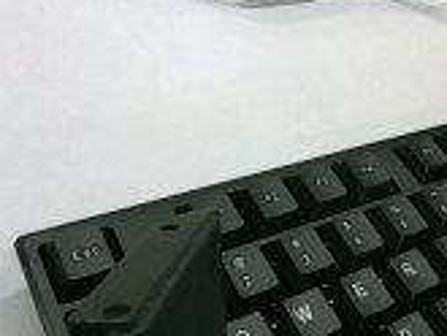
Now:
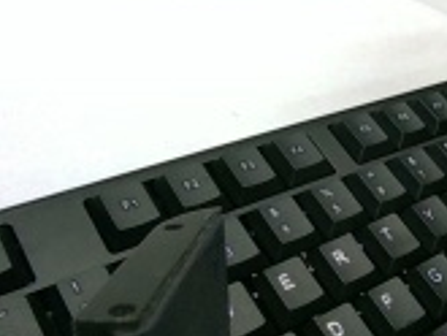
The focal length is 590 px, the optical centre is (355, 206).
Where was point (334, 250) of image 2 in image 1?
[403, 263]
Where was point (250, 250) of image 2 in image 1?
[327, 259]
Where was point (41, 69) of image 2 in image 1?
[129, 90]
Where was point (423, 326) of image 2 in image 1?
out of view
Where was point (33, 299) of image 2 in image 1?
hidden
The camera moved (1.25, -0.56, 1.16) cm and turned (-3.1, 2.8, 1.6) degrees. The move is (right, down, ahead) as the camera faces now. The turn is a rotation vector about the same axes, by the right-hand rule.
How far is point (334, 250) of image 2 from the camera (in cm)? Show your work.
In image 1: (403, 263)
Lens distortion: small
With the camera's turn undone = (403, 263) rotated by (3.1, -2.8, -1.6) degrees = (375, 230)
Disparity in x = 375 - 334 = 41 px
Pixels from centre = 375 - 355 = 20 px
Depth = (focal length · move right - pixels from centre · move ahead) / disparity = (590 · 1.25 - 20 · 1.16) / 41 = (737.5 - 23.2) / 41 = 714.3 / 41 = 17.4 cm
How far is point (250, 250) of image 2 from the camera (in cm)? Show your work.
In image 1: (327, 259)
Lens distortion: small
With the camera's turn undone = (327, 259) rotated by (3.1, -2.8, -1.6) degrees = (299, 228)
Disparity in x = 299 - 250 = 49 px
Pixels from centre = 299 - 355 = -56 px
Depth = (focal length · move right - pixels from centre · move ahead) / disparity = (590 · 1.25 - (-56) · 1.16) / 49 = (737.5 - (-64.96)) / 49 = 802.46 / 49 = 16.4 cm
